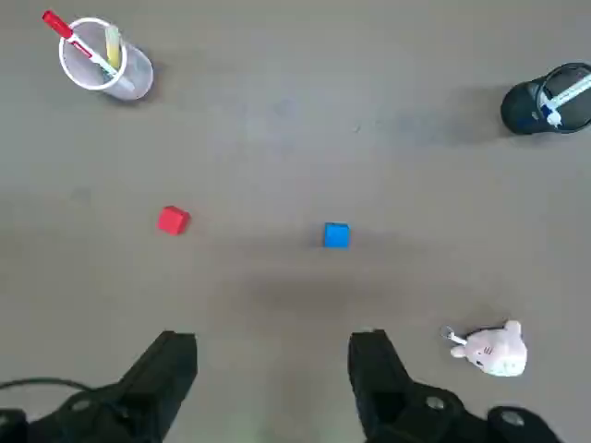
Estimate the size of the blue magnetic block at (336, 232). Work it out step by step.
Actual size ~ 4.0 cm
Opposite edges: (335, 248), (337, 223)
Size in the image = sqrt((337 - 335)**2 + (248 - 223)**2) = 25 px
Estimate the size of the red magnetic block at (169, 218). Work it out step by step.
Actual size ~ 4.4 cm
Opposite edges: (159, 214), (185, 226)
Size in the image = sqrt((185 - 159)**2 + (226 - 214)**2) = 29 px
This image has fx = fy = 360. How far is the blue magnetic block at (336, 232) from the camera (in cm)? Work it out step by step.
Depth = focal length * actual size / size in the image = 360 * 4.0 / 25 = 57.6 cm
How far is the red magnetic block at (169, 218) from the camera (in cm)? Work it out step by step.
Depth = focal length * actual size / size in the image = 360 * 4.4 / 29 = 54.6 cm
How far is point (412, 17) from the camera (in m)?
0.54
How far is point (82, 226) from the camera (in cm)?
60.0
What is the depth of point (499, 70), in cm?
55.2
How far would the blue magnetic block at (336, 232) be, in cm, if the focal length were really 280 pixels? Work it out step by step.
Depth = focal length * actual size / size in the image = 280 * 4.0 / 25 = 44.8 cm
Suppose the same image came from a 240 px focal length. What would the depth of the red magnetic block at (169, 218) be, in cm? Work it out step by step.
Depth = focal length * actual size / size in the image = 240 * 4.4 / 29 = 36.4 cm
